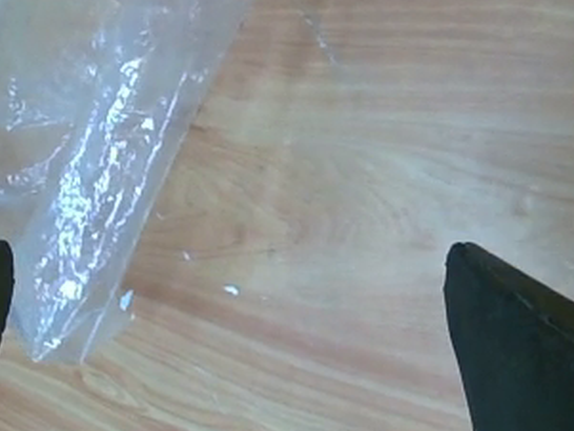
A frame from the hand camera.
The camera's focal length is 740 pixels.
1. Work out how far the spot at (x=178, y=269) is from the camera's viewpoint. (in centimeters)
30.8
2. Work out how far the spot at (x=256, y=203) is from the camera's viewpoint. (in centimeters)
27.9
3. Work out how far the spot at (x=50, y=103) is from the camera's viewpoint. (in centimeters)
34.4
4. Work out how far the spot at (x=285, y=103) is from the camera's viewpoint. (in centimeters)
26.5
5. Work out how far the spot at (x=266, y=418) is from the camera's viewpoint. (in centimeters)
29.1
